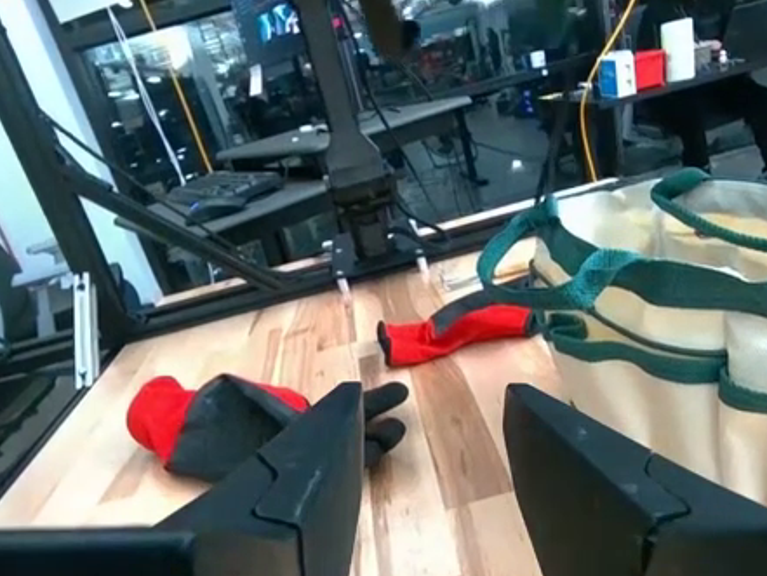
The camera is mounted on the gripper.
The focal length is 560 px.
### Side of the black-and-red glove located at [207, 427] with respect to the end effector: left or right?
Left.

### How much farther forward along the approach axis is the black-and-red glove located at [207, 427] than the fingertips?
28.6 centimeters.

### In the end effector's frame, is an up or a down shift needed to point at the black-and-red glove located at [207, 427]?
Down.

